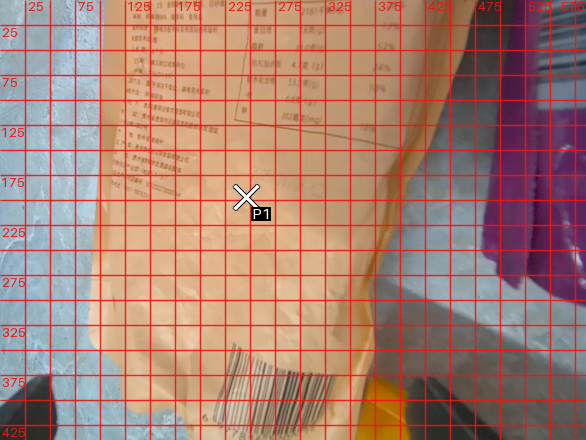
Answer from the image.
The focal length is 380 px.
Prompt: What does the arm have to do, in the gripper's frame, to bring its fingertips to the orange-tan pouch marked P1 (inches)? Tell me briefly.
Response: Approximately 0.1 inches to the right, 0.7 inches up and 2.7 inches forward.

